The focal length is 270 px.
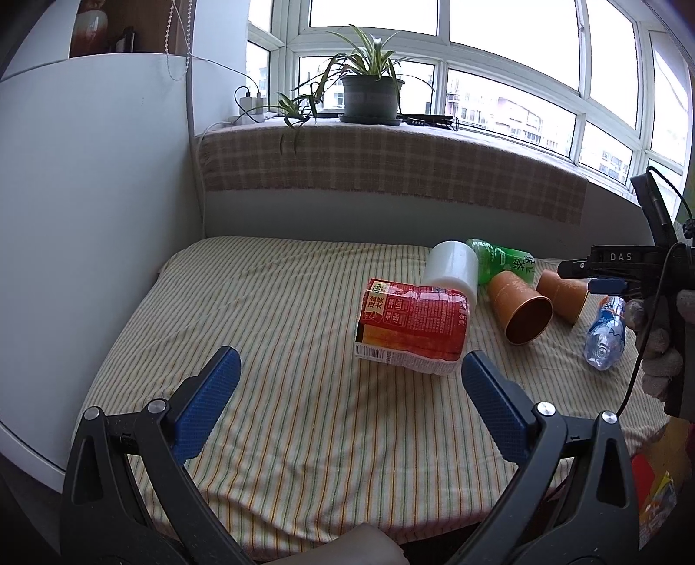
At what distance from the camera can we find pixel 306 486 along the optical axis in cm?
15.8

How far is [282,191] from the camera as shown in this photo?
51.7 cm

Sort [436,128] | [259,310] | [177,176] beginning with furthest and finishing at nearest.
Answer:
[436,128] → [177,176] → [259,310]

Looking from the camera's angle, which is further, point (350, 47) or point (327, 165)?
point (350, 47)

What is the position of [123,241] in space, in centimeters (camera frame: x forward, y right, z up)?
(31.6, -36.4, 5.5)

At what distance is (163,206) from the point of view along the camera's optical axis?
1.344 ft

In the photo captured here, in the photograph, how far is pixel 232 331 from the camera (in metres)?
0.285

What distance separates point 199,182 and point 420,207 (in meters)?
0.482

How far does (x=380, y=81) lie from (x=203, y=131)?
1.304ft

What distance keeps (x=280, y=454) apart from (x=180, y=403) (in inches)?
6.17

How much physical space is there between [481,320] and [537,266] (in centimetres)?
23.1

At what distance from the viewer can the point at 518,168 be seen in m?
0.450

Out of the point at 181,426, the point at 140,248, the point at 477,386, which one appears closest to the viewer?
the point at 181,426

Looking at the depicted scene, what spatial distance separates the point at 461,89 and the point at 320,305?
4.061 ft

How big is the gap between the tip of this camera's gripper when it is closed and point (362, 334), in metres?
0.095

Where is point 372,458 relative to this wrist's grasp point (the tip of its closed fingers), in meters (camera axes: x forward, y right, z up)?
(0.047, 0.019, -0.110)

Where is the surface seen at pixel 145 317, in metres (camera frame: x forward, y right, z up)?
(0.286, -0.279, -0.057)

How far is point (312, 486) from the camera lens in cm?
15.8

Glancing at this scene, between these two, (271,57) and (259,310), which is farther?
(271,57)

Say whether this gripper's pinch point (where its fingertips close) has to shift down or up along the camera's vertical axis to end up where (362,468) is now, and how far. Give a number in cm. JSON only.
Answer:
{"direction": "down", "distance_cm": 11.6}

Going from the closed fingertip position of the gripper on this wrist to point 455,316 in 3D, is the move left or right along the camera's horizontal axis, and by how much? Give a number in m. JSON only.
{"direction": "right", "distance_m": 0.089}

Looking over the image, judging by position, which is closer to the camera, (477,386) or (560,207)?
(477,386)

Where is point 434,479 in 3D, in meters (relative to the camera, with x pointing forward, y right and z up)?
(0.161, 0.068, -0.163)

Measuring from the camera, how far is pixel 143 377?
0.213 m

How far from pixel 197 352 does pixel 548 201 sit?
0.714 m

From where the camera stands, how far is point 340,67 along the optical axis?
0.459m

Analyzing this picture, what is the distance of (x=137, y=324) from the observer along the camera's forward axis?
27.5 centimetres
